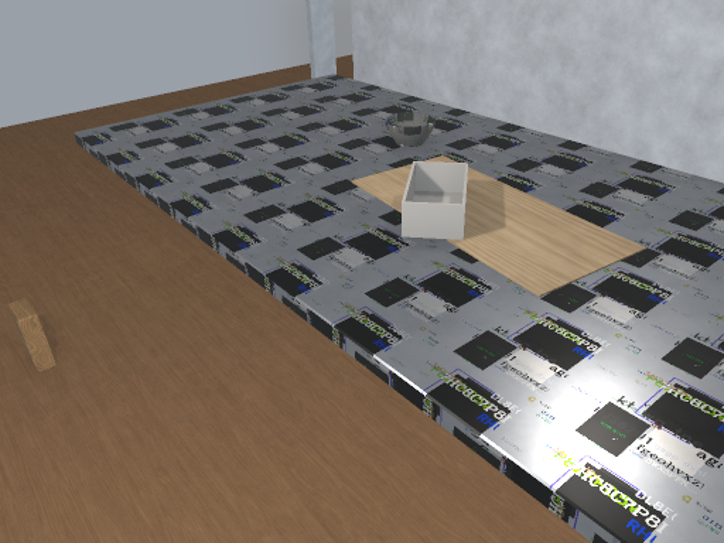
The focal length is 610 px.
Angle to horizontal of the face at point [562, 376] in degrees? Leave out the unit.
0

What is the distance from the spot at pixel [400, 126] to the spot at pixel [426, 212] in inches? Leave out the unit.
14.3

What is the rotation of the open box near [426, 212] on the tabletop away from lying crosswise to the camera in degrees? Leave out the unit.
80

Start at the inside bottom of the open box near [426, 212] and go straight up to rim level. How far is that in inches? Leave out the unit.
1.9

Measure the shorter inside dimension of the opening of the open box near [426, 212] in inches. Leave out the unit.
3.1

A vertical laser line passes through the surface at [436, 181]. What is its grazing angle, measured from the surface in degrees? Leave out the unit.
0

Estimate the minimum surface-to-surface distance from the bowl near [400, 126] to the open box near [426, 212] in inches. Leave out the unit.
7.7

